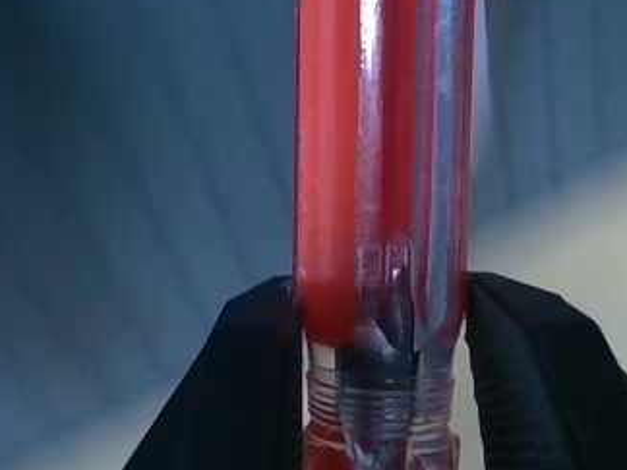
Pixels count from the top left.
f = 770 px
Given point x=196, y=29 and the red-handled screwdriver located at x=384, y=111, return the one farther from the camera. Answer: Point x=196, y=29
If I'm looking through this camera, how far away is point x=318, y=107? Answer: ~9.3 cm
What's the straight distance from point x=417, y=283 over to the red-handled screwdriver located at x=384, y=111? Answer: ~2.1 cm
